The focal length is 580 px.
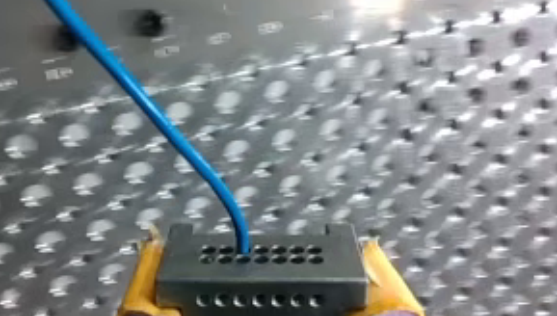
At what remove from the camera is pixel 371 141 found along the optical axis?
24.3cm

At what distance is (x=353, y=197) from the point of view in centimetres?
24.8

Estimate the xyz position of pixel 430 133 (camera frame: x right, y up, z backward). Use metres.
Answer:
(0.064, 0.010, -0.247)

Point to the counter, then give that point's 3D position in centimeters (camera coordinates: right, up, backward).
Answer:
(465, 126), at (7.9, 1.3, -24.9)

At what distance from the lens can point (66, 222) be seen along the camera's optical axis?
0.745 ft

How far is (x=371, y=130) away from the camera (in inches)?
9.52

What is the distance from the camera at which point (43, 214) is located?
22.4cm

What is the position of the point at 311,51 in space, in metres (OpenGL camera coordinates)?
(0.013, 0.042, -0.228)

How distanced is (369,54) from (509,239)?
0.362ft

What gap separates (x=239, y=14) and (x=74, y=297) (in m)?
0.13

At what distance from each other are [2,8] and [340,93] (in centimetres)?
12.9

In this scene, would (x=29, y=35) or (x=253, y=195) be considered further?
(x=253, y=195)

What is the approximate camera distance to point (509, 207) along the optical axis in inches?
10.40

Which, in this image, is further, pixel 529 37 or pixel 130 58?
pixel 529 37

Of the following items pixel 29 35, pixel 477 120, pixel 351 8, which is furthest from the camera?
pixel 477 120

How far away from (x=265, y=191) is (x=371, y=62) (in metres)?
0.07

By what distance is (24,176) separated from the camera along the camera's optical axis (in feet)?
0.72

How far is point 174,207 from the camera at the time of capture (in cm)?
23.4

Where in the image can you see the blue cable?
[130,85]
